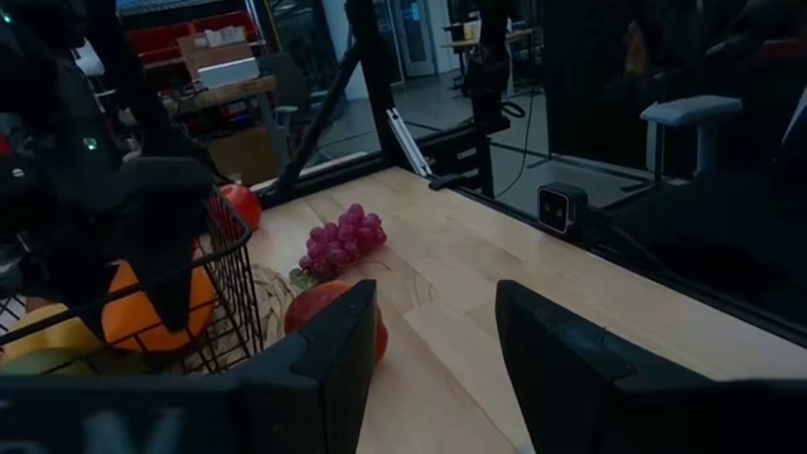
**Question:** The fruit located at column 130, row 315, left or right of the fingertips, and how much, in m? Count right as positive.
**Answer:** -0.205

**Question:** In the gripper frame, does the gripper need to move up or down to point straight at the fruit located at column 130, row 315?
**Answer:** down

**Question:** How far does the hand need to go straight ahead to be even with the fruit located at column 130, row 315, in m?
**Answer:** 0.150

